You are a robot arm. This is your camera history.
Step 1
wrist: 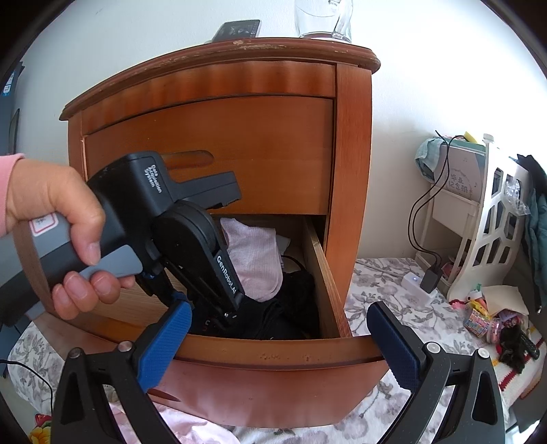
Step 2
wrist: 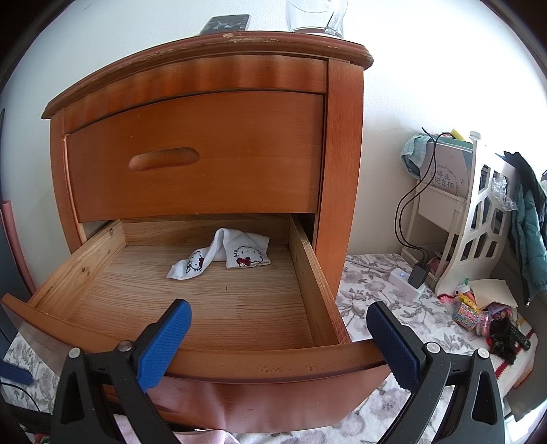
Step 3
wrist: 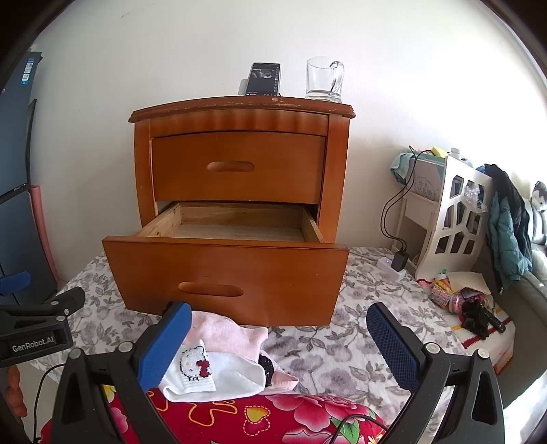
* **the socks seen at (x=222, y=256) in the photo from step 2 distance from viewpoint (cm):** 32.0
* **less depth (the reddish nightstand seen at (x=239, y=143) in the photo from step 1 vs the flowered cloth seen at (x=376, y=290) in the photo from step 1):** reddish nightstand
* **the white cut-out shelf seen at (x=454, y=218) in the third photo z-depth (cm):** 57.1
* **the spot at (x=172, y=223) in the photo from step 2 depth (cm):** 35.4
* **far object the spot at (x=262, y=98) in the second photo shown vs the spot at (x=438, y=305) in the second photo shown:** spot at (x=438, y=305) in the second photo shown
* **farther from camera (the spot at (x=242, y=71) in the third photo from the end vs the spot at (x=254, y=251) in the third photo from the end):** spot at (x=254, y=251) in the third photo from the end
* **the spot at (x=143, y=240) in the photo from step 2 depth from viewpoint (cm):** 36.0
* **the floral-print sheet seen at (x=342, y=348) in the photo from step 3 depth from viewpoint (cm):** 40.6
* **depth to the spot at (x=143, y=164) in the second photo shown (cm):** 21.0
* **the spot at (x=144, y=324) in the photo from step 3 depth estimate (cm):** 41.4
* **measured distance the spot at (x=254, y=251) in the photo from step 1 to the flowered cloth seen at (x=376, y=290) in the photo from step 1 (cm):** 39.9
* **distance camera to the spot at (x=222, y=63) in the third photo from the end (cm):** 17.5
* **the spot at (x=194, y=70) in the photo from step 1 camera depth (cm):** 17.6
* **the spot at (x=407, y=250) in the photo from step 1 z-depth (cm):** 69.6
